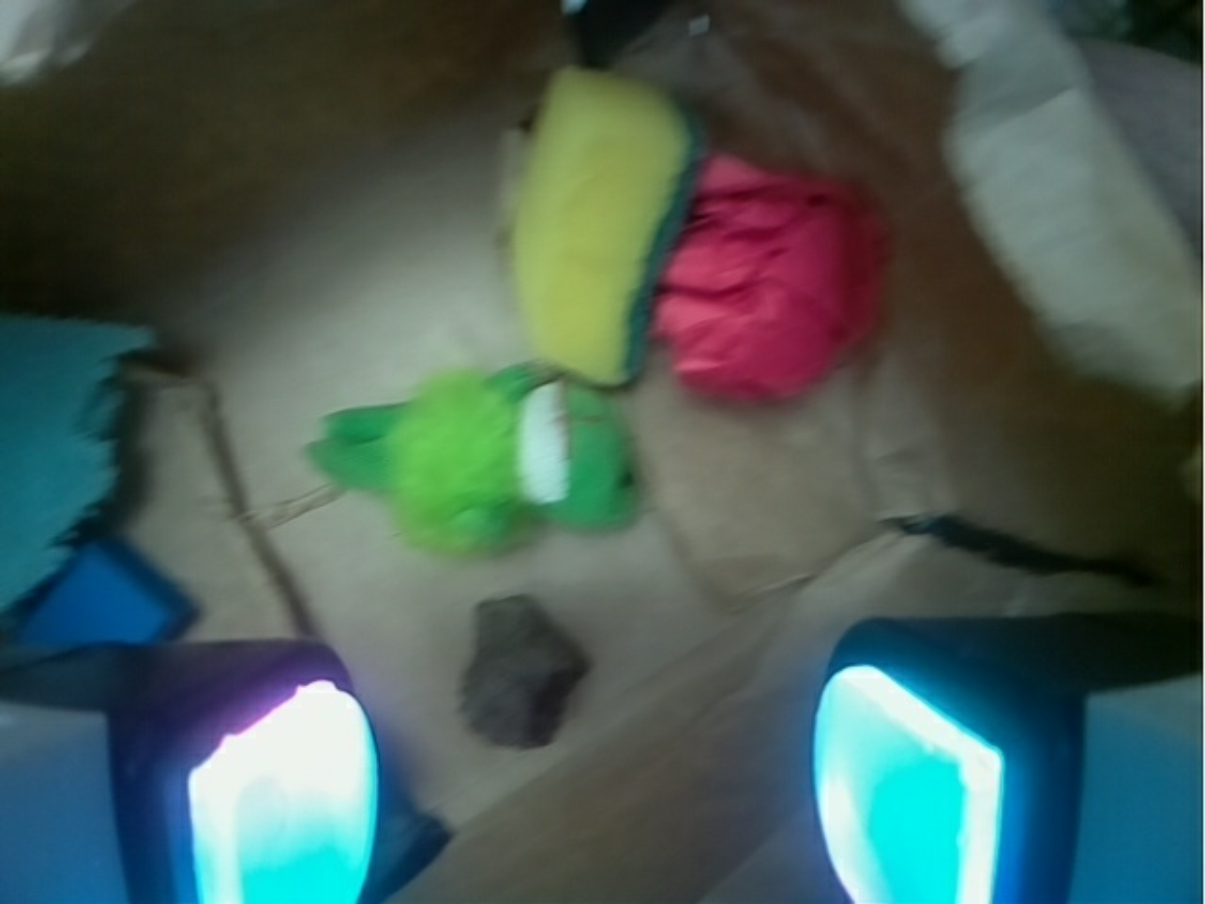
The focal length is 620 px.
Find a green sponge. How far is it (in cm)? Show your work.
Pixel: (594, 217)
Opposite edges: (548, 365), (638, 81)
Apparent size = sqrt((638 - 548)^2 + (365 - 81)^2) = 298 px
Real size: about 6.3 cm
Distance from the camera = focal length * real size / apparent size = 620 * 6.3 / 298 = 13.1 cm
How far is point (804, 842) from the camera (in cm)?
10.7
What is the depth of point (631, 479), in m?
0.157
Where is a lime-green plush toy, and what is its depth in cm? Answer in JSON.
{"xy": [481, 464], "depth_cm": 14.4}
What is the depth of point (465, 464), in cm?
14.4
